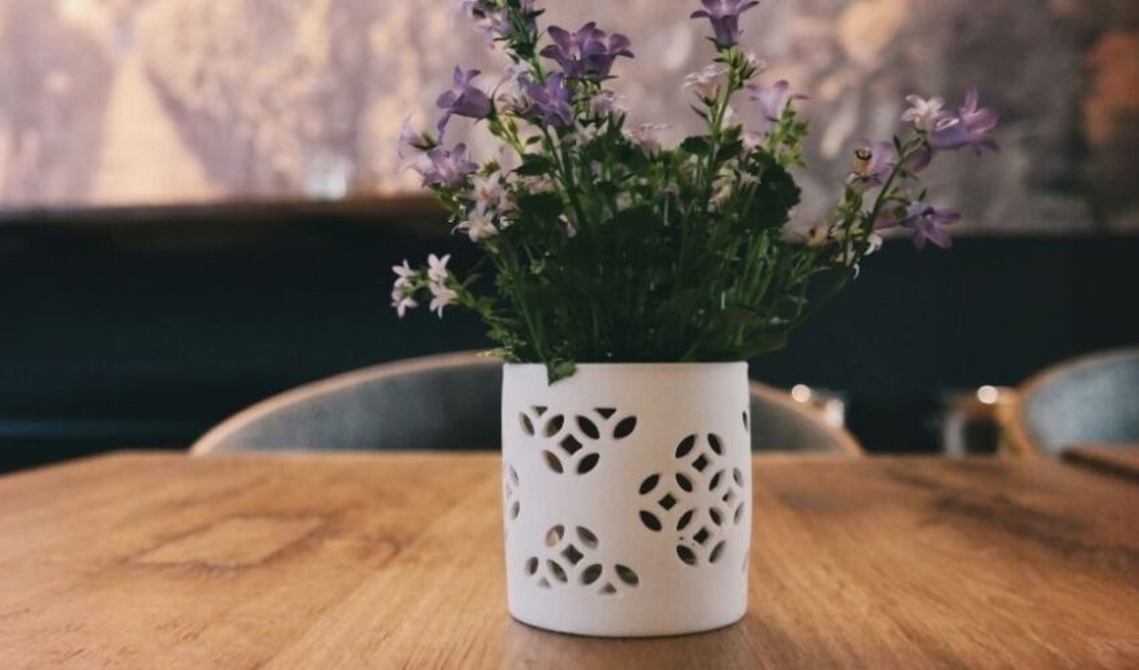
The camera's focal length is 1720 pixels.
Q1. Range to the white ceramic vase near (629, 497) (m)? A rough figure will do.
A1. Somewhere near 0.59 m.

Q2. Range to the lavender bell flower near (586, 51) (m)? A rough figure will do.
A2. Somewhere near 0.56 m.

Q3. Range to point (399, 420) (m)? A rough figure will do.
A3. Somewhere near 1.39 m.

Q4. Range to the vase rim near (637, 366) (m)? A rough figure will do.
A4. Somewhere near 0.59 m.

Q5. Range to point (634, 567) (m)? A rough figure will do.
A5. Somewhere near 0.58 m.

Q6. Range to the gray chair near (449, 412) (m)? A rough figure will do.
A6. Somewhere near 1.40 m.

